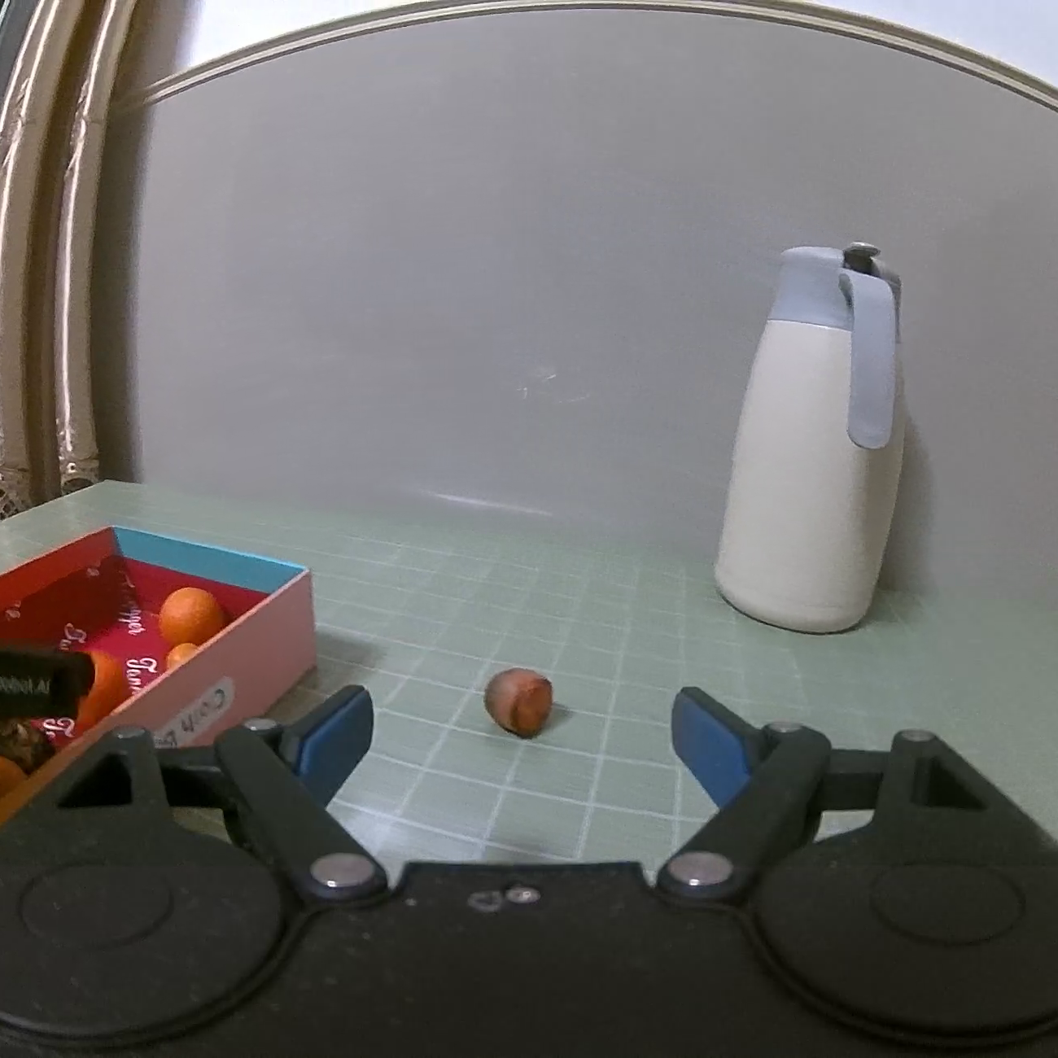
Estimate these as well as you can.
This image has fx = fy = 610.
In the comparison between the brown fruit at [518, 696] and the jug at [821, 427], the closer to the camera is the brown fruit.
To fit around the brown fruit at [518, 696], the fingers should spread three centimetres.
Judging by eye, the box at [98, 592] is thirty-two centimetres from the camera.
The brown fruit at [518, 696] lies at a distance from the box at [98, 592] of about twenty-eight centimetres.
